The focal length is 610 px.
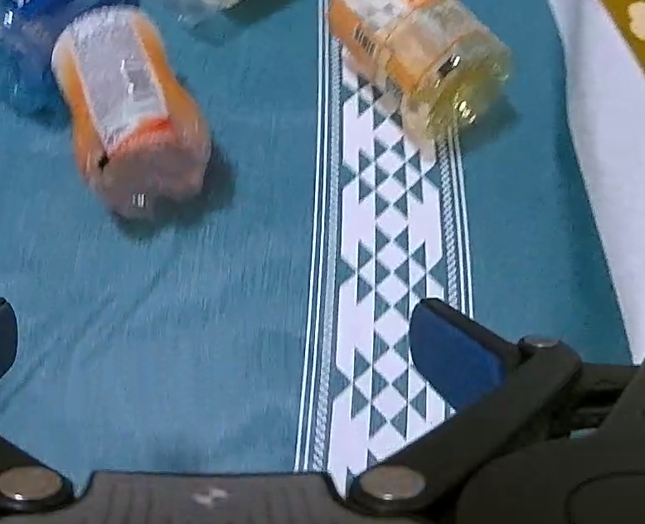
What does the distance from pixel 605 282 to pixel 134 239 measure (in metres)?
0.213

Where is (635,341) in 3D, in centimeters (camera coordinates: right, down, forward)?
(11.3, 3.2, 20.1)

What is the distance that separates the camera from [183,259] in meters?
0.267

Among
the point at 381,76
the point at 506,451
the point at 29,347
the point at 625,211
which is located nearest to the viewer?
the point at 506,451

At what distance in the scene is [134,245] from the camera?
270 mm

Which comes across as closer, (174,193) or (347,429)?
(347,429)

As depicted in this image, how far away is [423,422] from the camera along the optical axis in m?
0.238

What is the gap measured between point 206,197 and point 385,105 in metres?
0.101

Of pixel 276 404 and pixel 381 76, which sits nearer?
pixel 276 404

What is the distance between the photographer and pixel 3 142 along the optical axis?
11.57 inches

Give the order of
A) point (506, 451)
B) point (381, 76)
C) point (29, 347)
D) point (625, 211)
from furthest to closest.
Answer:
1. point (381, 76)
2. point (29, 347)
3. point (625, 211)
4. point (506, 451)

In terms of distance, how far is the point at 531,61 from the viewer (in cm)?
31.6

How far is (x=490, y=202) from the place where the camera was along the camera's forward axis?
27.9cm

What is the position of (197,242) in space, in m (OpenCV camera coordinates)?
(-0.055, -0.008, 0.271)

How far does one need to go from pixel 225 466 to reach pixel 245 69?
0.201 m

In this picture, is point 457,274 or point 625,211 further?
point 457,274

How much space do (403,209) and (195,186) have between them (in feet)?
0.307

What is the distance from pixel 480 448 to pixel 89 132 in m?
0.215

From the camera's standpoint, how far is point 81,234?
272mm

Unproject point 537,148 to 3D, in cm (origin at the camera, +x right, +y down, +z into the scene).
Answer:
(10.8, -5.2, 29.1)

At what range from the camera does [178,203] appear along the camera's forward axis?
279 mm

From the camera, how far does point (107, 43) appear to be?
0.249 meters

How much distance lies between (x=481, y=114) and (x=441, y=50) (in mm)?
55
